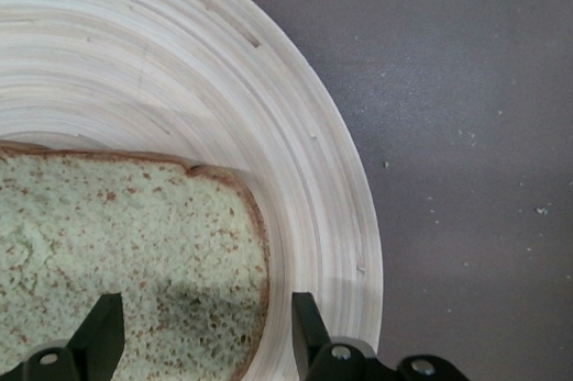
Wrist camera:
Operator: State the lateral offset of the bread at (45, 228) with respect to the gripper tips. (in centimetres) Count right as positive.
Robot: -6.9
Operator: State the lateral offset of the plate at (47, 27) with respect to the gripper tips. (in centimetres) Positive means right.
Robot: -6.6
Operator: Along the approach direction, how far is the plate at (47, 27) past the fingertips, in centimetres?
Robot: 2.5
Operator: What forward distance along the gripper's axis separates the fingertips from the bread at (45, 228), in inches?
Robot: 0.7
